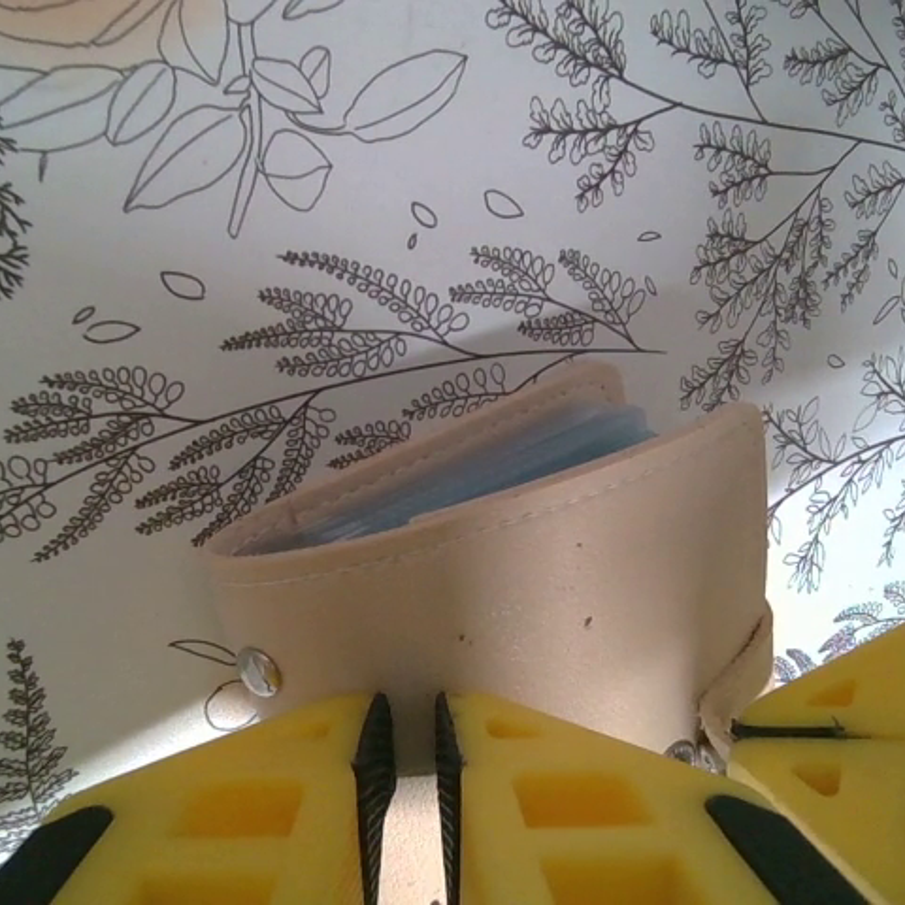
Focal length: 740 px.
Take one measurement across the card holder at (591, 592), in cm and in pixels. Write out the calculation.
Actual size ≈ 7.9 cm
Opposite edges: (211, 583), (767, 550)
Size in the image = √((767 - 211)² + (583 - 550)²) = 557 px
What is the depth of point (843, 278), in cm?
14.5
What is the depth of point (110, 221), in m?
0.09
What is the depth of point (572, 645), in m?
0.10
